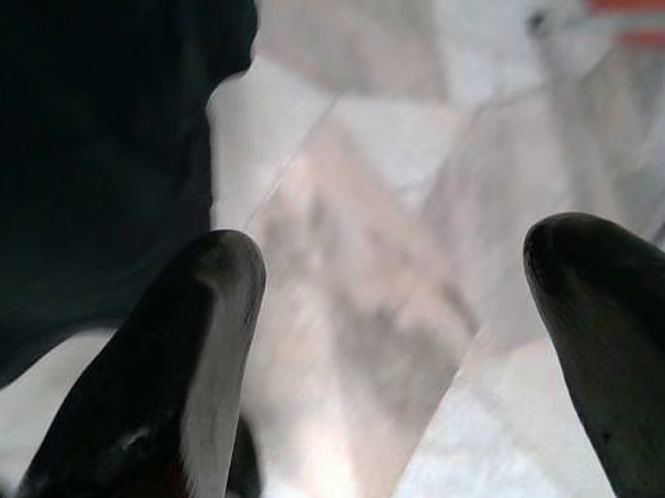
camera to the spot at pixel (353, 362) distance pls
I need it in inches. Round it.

26 in.

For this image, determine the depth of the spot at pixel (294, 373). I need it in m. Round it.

0.65 m.

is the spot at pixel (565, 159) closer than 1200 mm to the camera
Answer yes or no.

Yes.

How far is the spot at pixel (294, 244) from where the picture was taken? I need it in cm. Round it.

67 cm.

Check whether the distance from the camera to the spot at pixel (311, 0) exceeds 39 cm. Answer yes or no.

Yes.

